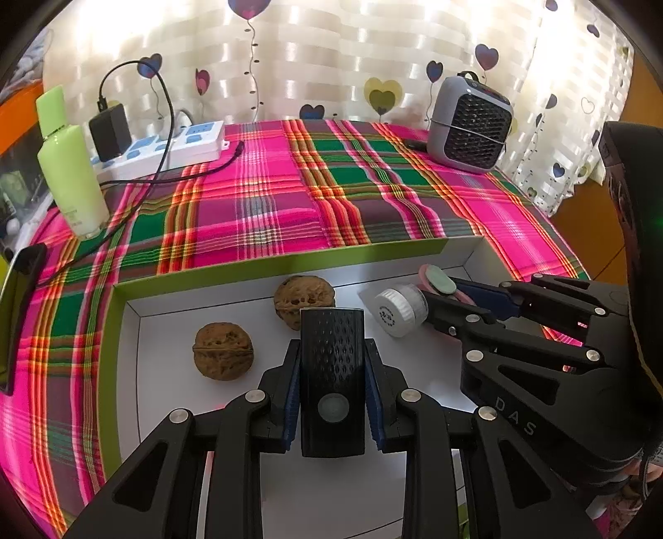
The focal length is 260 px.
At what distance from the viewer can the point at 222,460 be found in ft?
0.160

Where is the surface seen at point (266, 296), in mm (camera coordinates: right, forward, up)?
(-38, 144, -8)

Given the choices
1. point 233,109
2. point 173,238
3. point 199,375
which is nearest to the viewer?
point 199,375

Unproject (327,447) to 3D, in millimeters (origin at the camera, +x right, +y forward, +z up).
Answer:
(-1, 86, -66)

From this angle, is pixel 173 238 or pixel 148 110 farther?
pixel 148 110

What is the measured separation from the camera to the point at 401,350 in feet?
0.455

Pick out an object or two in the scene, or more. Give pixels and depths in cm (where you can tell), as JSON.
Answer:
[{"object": "shallow box", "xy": [290, 259], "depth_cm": 12.6}, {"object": "small white-capped jar", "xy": [400, 311], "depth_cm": 12.4}, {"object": "heart-printed curtain", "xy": [332, 54]}]

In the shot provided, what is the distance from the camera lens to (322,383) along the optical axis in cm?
9.9

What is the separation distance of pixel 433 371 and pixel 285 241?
13.0 centimetres

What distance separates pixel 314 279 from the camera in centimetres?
12.9

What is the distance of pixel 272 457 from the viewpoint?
0.321 feet

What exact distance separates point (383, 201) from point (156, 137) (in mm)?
296

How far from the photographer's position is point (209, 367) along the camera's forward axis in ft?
0.335

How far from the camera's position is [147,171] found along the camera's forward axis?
0.212m

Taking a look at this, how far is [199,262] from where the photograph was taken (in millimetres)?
158

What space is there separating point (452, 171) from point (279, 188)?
234 millimetres

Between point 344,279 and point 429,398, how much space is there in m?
0.090

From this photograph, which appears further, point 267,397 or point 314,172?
point 314,172
